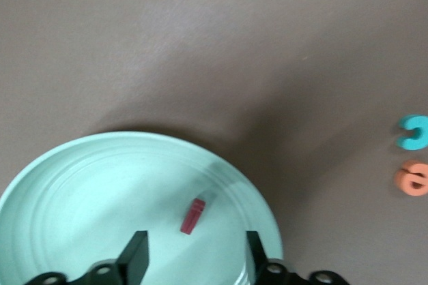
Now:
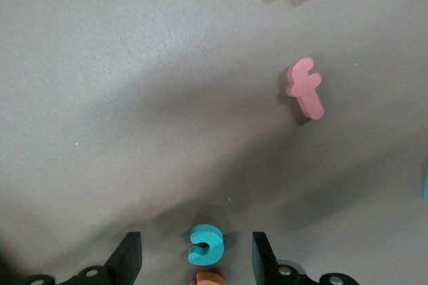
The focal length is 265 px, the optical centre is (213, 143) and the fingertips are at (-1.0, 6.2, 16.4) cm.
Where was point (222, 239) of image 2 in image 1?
out of view
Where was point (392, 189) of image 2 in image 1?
out of view
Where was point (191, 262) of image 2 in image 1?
[404, 148]
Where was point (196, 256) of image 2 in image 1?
[410, 141]
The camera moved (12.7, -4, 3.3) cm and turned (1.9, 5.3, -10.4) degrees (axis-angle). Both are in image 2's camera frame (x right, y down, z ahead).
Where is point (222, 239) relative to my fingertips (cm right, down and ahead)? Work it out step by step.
Same point in image 1: out of view, so can't triangulate
Depth: about 15.9 cm
Right of the camera = (x - centre x) * depth / focal length = (222 - 213) * 15.9 / 265 = 0.5 cm
Down from the camera = (y - centre y) * depth / focal length = (239 - 143) * 15.9 / 265 = 5.8 cm
From the fingertips = (right, down, depth) - fingertips = (0.5, 5.8, 15.9) - (-1.0, 6.2, 16.4) = (1.5, -0.4, -0.5) cm
Is that point where the fingertips would close? yes
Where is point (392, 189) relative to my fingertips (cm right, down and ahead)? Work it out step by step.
Same point in image 1: out of view, so can't triangulate
Depth: about 16.4 cm
Right of the camera = (x - centre x) * depth / focal length = (392 - 213) * 16.4 / 265 = 11.1 cm
Down from the camera = (y - centre y) * depth / focal length = (189 - 143) * 16.4 / 265 = 2.8 cm
From the fingertips = (right, down, depth) - fingertips = (11.1, 2.8, 16.4) - (-1.0, 6.2, 16.4) = (12.1, -3.4, 0.0) cm
Is that point where the fingertips would close? no
